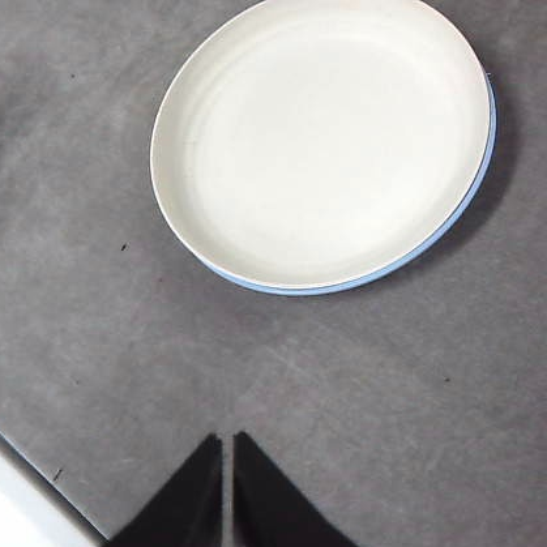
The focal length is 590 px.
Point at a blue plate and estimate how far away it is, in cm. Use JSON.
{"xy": [486, 157], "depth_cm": 31.0}
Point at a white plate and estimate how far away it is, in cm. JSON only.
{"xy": [323, 137], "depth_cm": 37.9}
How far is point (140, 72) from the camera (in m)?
0.468
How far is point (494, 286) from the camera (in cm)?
31.3
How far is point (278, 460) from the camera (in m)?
0.326
